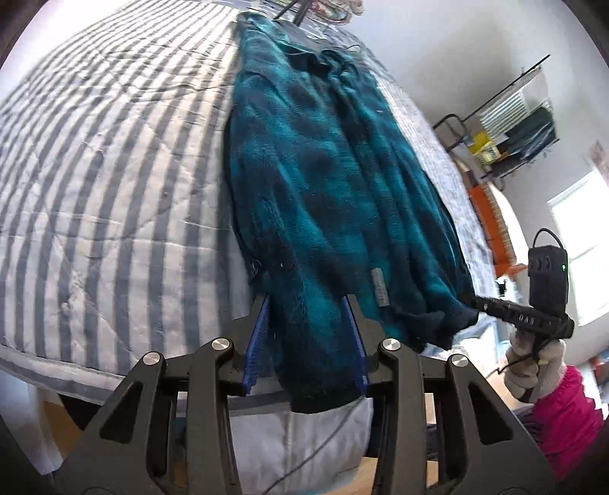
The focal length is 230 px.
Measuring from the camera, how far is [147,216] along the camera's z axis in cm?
14.0

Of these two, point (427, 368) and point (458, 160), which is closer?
point (427, 368)

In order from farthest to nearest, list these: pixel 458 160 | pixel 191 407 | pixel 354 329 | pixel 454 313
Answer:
pixel 458 160 → pixel 454 313 → pixel 354 329 → pixel 191 407

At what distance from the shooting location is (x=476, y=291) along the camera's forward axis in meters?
0.376

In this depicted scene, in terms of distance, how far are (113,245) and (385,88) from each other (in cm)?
82.0

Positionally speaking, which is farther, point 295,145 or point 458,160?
point 458,160

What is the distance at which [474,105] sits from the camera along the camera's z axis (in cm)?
162.9

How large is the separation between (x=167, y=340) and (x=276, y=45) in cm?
41.1

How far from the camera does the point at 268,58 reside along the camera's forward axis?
9.31 inches

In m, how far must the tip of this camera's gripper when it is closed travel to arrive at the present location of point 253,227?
0.056

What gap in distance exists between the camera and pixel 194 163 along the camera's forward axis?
0.573ft

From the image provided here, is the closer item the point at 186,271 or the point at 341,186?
the point at 186,271

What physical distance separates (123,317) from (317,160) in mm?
194

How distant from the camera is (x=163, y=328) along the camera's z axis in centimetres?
11.9

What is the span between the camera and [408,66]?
143.2cm

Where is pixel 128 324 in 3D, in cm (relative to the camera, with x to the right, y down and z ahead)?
(-10.8, 5.0, 10.8)

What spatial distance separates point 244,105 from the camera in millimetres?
181

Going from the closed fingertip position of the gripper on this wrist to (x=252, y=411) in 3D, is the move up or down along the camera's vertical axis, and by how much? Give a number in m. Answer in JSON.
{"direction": "down", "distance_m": 0.074}

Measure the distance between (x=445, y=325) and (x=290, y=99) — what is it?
0.277 metres

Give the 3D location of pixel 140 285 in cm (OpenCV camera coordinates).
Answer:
(-10.4, 2.8, 12.1)

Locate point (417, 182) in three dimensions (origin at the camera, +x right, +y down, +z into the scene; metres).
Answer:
(0.127, -0.068, 0.237)

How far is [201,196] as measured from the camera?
0.168 meters

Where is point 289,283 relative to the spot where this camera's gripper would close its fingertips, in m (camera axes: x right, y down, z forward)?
(-0.009, -0.011, 0.005)

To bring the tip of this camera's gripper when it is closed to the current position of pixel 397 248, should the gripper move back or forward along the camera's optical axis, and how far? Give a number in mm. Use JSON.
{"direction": "forward", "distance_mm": 60}

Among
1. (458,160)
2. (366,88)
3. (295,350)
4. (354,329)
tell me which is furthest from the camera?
(458,160)

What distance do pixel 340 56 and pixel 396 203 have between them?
0.302 metres

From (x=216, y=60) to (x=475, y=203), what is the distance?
2.029 metres
